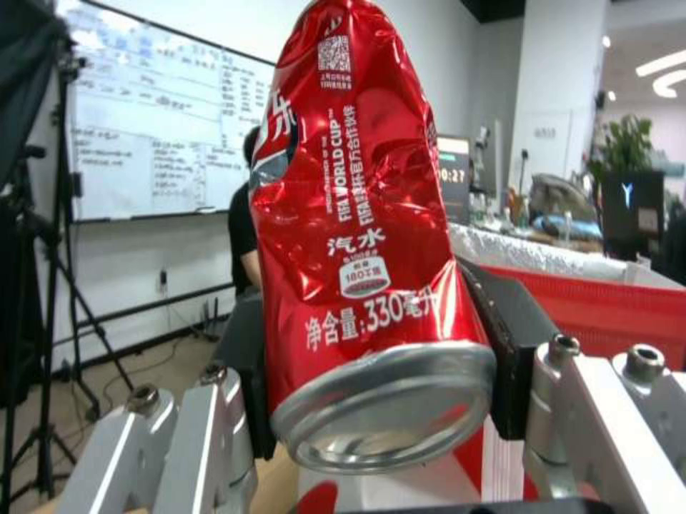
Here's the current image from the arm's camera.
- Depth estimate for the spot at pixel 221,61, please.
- Approximately 245.6 centimeters
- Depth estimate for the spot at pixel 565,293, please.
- Approximately 19.5 centimeters
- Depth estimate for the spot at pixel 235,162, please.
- Approximately 263.7 centimeters
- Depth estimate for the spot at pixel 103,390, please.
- Approximately 206.0 centimeters
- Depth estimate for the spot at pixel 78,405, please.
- Approximately 192.0 centimeters
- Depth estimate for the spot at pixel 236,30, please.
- Approximately 254.2 centimeters
